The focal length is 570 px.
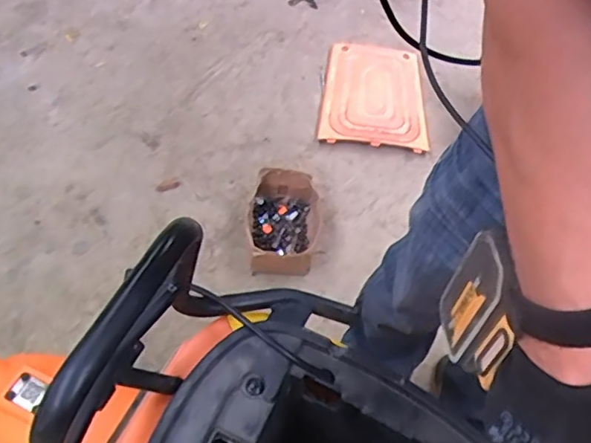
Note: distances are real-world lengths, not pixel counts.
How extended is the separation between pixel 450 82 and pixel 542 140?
142.5 centimetres

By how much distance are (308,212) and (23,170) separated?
0.672 metres

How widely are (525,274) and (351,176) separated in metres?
1.104

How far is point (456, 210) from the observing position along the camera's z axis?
0.539 metres

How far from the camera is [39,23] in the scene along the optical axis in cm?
172.4

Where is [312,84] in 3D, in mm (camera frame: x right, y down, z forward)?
(47, -381, 1585)

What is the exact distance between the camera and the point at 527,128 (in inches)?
11.41

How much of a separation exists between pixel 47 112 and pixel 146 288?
1277 mm

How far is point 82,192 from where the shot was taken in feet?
4.345

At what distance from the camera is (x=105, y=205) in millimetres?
1313

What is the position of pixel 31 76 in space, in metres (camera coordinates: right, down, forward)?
(-0.706, -0.387, 1.528)

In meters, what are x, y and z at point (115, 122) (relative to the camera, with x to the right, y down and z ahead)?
(-0.458, -0.252, 1.452)

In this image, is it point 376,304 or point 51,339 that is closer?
point 376,304

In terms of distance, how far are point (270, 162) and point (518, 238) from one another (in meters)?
1.120

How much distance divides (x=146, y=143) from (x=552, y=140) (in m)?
1.248

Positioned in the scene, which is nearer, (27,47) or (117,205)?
(117,205)

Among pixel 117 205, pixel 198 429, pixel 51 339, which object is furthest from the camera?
pixel 117 205

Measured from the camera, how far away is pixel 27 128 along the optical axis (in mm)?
1405

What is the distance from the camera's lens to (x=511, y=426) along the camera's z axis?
14.02 inches

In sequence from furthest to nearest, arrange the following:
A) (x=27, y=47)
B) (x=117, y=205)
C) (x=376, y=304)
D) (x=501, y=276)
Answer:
(x=27, y=47)
(x=117, y=205)
(x=376, y=304)
(x=501, y=276)

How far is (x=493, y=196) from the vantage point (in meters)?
0.498

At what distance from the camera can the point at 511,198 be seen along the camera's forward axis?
317 millimetres
